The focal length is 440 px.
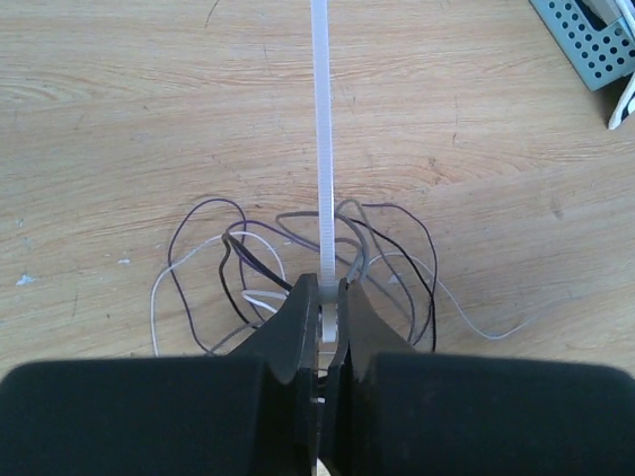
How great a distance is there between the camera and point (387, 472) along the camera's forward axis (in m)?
0.030

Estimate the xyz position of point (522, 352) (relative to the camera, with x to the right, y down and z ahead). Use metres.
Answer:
(0.207, 0.115, 0.436)

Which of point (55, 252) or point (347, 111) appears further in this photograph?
point (347, 111)

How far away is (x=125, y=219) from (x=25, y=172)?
0.080 meters

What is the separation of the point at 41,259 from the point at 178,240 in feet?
0.321

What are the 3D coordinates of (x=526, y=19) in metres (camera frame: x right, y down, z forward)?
(0.262, -0.275, 0.543)

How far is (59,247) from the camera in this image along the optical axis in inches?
13.13

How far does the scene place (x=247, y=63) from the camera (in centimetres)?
41.4

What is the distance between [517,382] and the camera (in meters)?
0.032

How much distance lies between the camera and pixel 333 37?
450mm

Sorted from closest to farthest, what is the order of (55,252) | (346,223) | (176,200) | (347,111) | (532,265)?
(55,252)
(176,200)
(346,223)
(347,111)
(532,265)

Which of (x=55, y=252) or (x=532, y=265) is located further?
(x=532, y=265)

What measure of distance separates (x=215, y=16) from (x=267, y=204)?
0.617 feet

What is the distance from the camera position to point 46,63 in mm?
360

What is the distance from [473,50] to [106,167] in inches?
16.23

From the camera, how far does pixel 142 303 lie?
13.47 inches

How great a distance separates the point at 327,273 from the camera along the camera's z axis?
0.136 meters

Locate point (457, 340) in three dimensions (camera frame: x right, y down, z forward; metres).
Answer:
(0.134, 0.098, 0.418)

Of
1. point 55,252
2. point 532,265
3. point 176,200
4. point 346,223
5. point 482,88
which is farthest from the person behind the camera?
point 482,88

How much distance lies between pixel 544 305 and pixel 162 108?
421mm

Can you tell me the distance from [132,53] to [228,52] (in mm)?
83

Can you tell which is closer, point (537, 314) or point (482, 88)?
point (537, 314)

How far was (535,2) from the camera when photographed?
1.787ft
